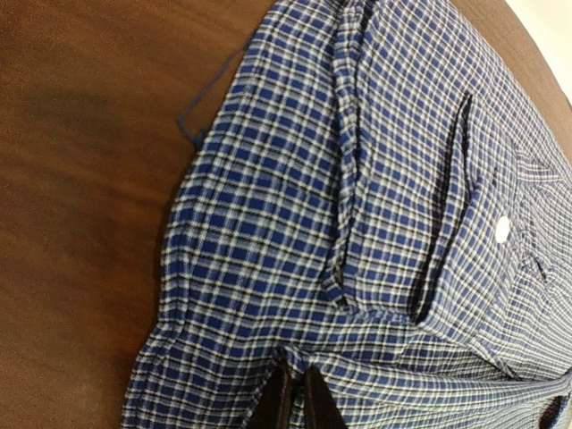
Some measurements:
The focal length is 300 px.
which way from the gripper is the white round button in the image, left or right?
Right.
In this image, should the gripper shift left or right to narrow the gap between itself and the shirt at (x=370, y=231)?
Right.
